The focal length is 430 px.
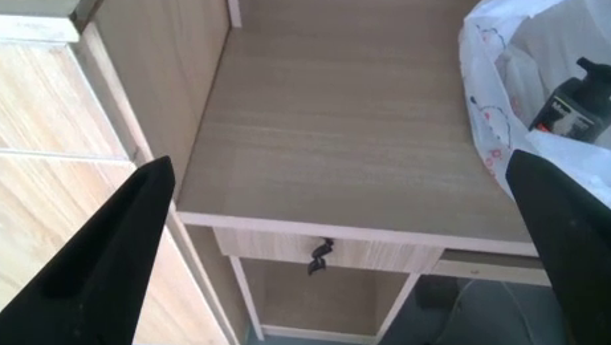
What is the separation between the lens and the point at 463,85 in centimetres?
63.0

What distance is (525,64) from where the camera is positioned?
0.61 meters

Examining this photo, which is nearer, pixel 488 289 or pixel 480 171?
pixel 480 171

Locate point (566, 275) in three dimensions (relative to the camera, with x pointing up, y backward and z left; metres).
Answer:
(-0.024, -0.102, -0.060)

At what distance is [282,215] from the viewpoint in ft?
1.64

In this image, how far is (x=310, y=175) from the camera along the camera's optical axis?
0.53m

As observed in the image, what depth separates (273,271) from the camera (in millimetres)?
1090

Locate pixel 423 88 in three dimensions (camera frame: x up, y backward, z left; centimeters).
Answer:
(11.6, -62.6, -16.2)

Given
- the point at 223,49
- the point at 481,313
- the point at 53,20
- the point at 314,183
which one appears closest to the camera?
the point at 53,20

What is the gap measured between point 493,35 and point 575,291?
593mm

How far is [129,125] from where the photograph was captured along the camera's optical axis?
38.6 centimetres

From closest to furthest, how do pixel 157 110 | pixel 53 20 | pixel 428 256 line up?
pixel 53 20 < pixel 157 110 < pixel 428 256

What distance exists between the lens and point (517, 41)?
630 mm

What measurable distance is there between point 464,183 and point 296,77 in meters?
0.27

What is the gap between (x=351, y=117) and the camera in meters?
0.59

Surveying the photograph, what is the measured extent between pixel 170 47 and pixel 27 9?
173 millimetres

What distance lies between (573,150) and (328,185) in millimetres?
252

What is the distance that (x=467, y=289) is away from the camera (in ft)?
3.92

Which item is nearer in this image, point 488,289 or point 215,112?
point 215,112

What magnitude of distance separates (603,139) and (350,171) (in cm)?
28.7

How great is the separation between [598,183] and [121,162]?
452mm

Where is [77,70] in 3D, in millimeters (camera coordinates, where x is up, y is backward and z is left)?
(72, -315, 164)

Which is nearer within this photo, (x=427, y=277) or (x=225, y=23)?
(x=225, y=23)
